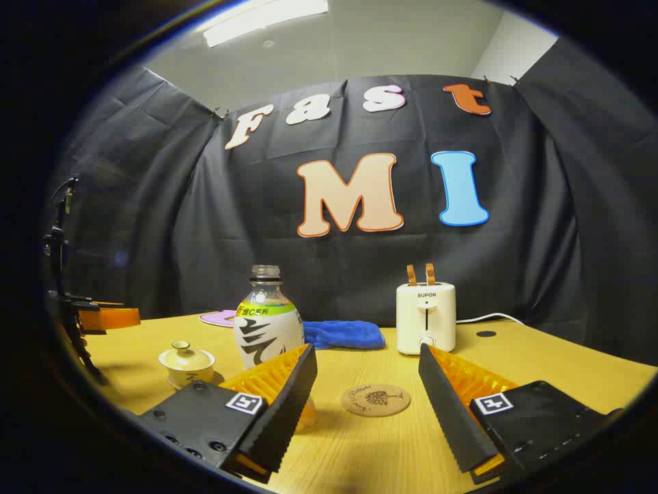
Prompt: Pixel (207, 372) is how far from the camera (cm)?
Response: Around 21.1cm

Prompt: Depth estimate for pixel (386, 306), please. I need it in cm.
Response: Around 67.6cm

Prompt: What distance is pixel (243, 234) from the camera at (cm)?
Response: Around 93.8cm

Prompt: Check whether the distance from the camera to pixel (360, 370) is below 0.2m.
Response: No

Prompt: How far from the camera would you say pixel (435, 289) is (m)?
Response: Around 0.374m

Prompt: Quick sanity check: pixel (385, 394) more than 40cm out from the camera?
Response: No

